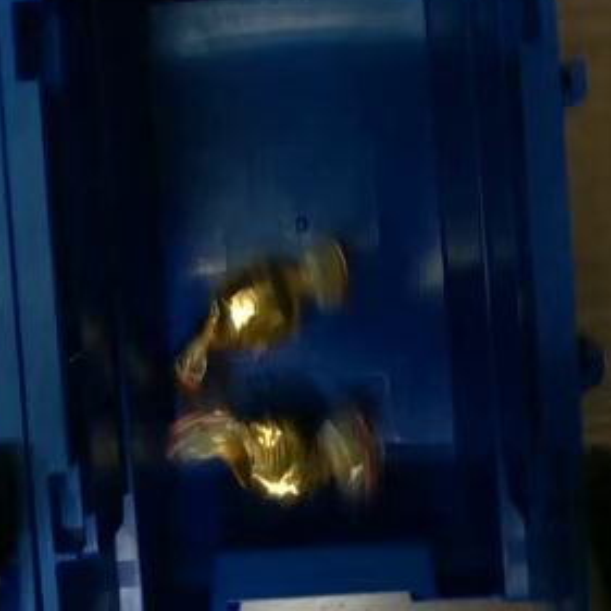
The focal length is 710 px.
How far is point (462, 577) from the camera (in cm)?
17.4
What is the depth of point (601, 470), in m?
0.089
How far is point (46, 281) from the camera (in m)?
0.123
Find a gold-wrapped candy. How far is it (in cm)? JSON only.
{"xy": [262, 294], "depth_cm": 19.7}
